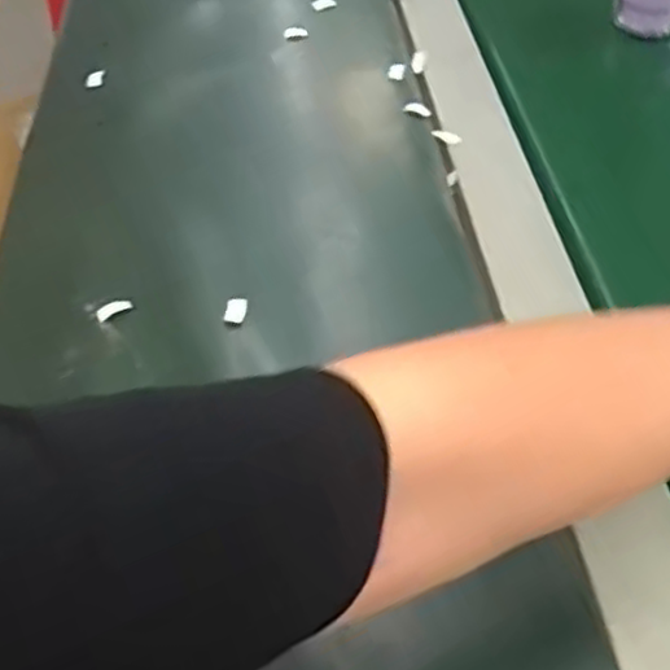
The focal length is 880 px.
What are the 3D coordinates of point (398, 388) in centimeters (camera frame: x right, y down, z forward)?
(1.9, 1.5, 26.6)

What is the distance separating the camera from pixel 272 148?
696mm

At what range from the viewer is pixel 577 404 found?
28.6 cm

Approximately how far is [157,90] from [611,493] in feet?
1.715

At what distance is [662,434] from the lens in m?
0.305

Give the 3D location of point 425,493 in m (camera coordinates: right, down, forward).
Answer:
(0.027, 0.045, 0.262)

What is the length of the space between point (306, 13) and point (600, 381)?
21.39 inches

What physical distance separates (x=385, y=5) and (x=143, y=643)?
61.7 centimetres

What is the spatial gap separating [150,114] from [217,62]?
0.071 m

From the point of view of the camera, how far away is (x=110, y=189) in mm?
701

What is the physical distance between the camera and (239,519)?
0.846ft

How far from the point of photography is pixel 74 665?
0.825 ft

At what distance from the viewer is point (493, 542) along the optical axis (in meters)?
0.290

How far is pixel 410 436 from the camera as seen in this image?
25.8 cm

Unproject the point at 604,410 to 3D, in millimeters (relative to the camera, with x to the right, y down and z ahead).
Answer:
(88, 24, 289)

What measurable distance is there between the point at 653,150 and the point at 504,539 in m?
0.543

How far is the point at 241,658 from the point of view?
0.862 ft

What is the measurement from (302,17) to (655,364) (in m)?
0.534
